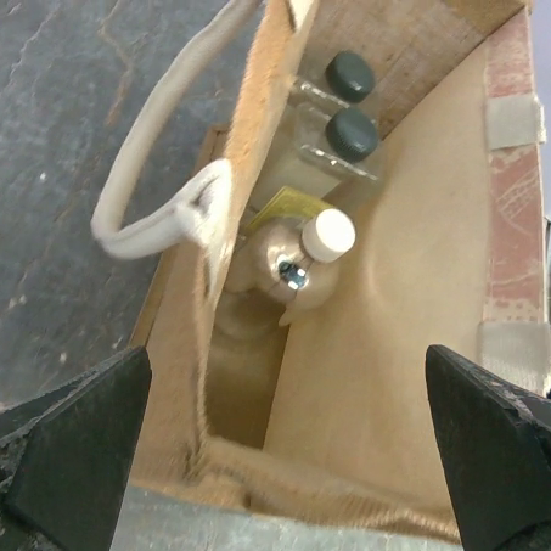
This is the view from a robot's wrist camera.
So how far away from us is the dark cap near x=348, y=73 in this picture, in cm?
Somewhere near 33 centimeters.

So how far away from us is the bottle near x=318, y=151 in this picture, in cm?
Somewhere near 32 centimeters.

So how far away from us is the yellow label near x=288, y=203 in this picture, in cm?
Somewhere near 36 centimeters.

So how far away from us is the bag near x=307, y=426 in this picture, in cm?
Somewhere near 35 centimeters.

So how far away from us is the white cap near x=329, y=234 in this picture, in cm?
Somewhere near 30 centimeters.

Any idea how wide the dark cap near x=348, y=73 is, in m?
About 0.03 meters, judging by the image.

